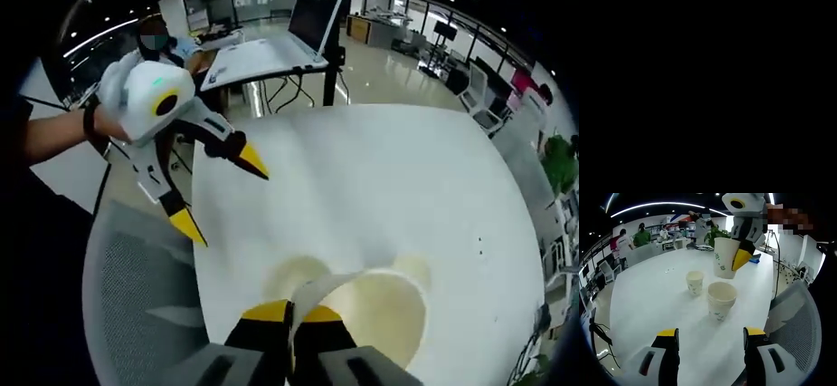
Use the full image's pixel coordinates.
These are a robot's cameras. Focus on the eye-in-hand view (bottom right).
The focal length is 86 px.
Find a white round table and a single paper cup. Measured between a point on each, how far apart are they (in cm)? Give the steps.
White round table: pixel (651, 301), depth ≈ 29.5 cm
Single paper cup: pixel (694, 281), depth ≈ 30.1 cm
Offset in the image plane ≈ 20.5 cm
Depth offset = 30.1 − 29.5 = 0.6 cm
Total distance = √(offset in the image plane² + depth offset²) = √(20.5² + 0.6²) = 20.5 cm
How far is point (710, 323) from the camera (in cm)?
24.8
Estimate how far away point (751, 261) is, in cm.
75.1
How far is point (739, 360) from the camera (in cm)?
15.5
